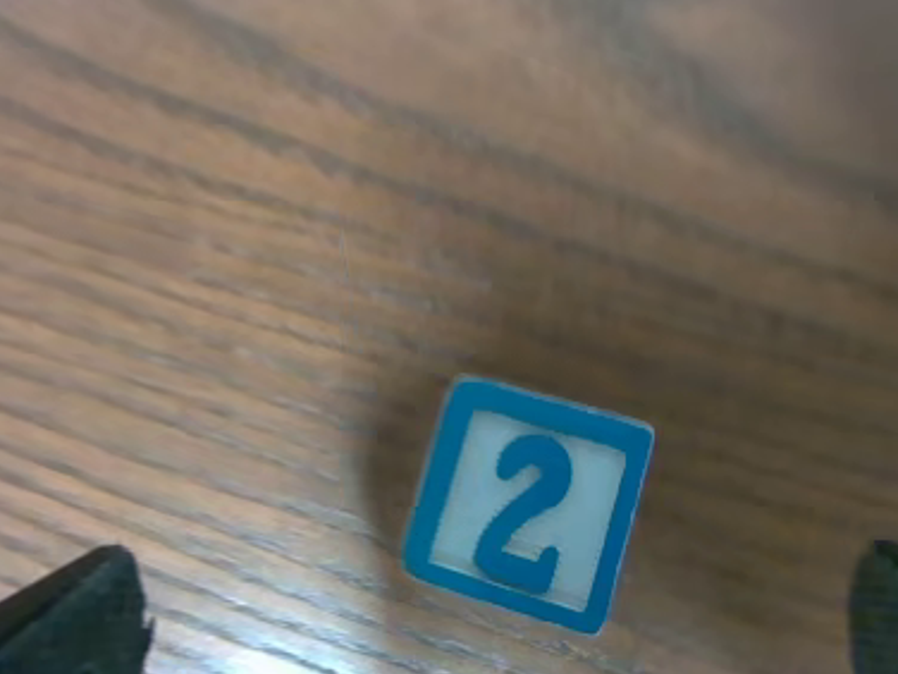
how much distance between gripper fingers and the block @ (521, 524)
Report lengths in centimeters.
roughly 1.5 centimeters
